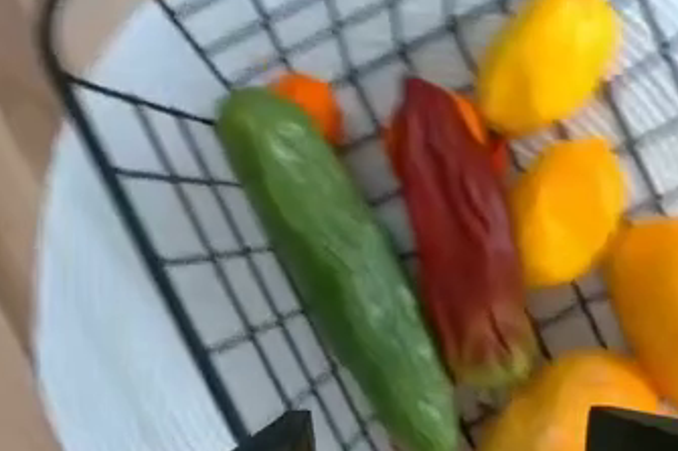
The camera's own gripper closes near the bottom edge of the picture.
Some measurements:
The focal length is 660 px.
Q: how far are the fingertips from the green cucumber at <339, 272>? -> Around 0.148 metres
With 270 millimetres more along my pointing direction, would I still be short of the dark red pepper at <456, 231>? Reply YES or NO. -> NO
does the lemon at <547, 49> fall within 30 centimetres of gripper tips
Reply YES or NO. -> YES
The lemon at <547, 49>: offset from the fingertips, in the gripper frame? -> Right 0.052 metres, then up 0.067 metres, then forward 0.184 metres
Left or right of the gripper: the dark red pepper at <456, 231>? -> Right
